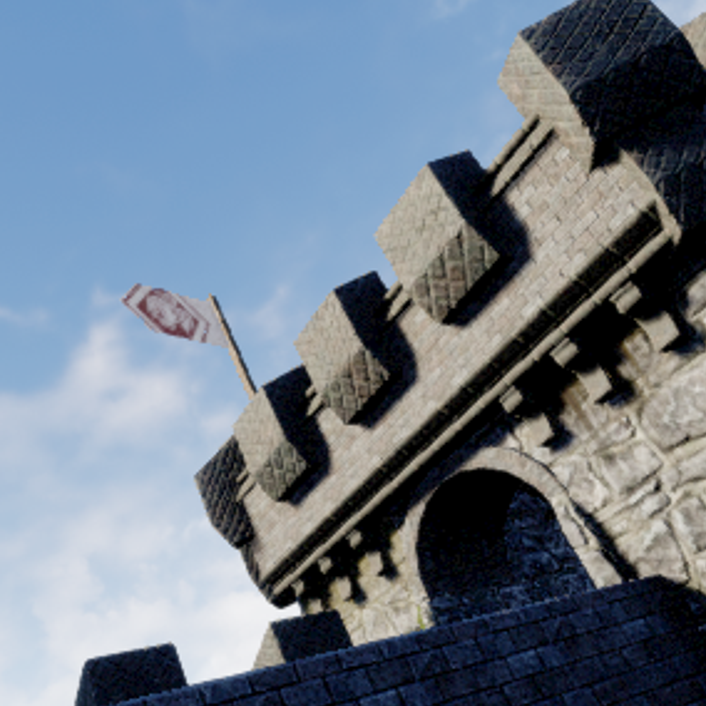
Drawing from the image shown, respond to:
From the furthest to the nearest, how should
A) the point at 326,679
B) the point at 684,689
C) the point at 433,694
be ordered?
1. the point at 684,689
2. the point at 433,694
3. the point at 326,679

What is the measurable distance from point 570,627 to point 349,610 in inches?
250

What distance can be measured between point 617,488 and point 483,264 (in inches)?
132

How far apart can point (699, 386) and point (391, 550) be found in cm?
563

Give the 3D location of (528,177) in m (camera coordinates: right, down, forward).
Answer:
(2.10, -2.16, 11.24)

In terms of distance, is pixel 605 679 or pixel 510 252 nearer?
pixel 605 679

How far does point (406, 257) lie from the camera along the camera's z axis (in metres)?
12.1

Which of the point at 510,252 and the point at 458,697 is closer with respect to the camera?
the point at 458,697

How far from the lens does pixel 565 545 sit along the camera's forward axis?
60.0 ft

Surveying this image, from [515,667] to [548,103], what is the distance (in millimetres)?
6715

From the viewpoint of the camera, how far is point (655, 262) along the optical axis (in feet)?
33.3

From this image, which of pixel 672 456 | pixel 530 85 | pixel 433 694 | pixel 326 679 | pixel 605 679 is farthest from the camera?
pixel 530 85

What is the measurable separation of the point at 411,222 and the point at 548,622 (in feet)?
19.5

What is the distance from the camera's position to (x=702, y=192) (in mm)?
9797

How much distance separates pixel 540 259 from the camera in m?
11.0

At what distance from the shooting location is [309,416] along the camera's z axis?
47.2 feet

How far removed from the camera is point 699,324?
10043mm

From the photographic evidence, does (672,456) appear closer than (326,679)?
No

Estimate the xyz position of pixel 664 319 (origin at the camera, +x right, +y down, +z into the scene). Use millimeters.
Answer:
(3467, -296, 10215)

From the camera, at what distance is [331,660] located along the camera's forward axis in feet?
22.2

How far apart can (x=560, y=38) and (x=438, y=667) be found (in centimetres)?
745

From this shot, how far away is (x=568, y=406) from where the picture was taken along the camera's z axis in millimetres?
11225

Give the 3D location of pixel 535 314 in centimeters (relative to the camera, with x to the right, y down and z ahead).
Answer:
(221, -41, 1100)
